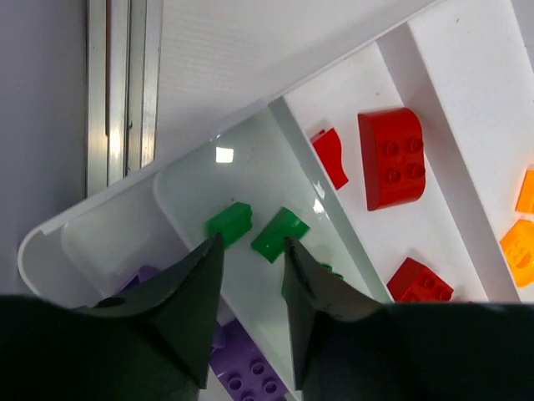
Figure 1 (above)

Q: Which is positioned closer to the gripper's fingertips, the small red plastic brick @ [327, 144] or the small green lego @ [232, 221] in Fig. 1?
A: The small green lego
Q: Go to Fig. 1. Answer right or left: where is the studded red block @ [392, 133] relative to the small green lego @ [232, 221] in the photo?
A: Right
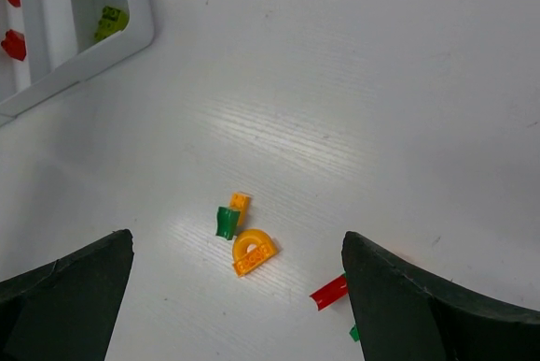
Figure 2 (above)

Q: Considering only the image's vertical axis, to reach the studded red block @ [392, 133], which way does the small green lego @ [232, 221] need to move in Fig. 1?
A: Up
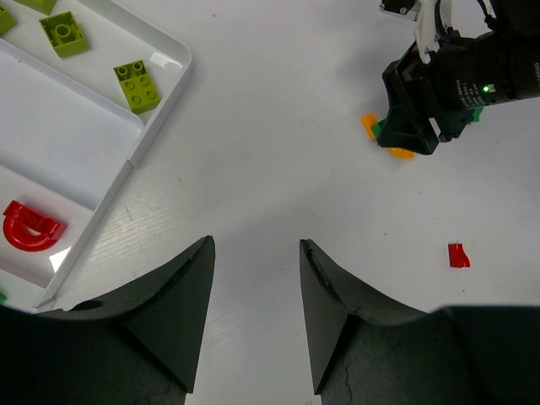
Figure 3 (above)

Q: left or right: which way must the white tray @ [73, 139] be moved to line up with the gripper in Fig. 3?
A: Right
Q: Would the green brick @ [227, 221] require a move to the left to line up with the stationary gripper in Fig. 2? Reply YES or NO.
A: NO
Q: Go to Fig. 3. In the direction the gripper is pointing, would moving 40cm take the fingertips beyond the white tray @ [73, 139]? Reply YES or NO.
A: YES
